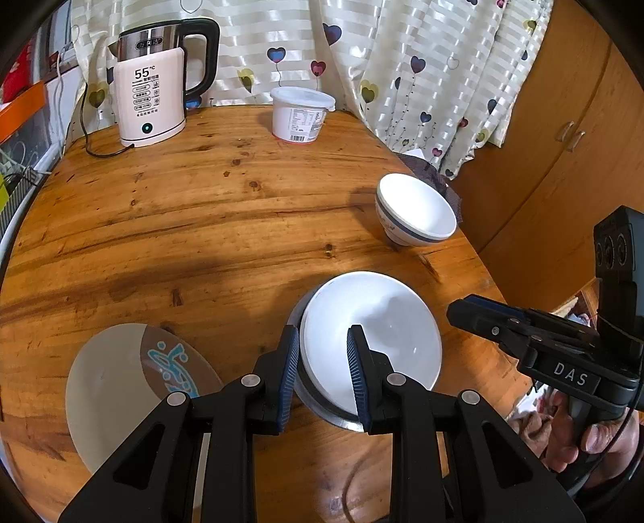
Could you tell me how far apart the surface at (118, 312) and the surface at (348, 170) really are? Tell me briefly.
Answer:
Close to 38.6 cm.
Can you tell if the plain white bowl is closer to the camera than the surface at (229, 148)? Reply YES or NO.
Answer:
YES
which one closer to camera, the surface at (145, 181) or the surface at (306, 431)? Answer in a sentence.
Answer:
The surface at (306, 431) is nearer.
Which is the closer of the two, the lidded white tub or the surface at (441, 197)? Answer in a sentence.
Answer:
Pretty sure it's the surface at (441, 197).
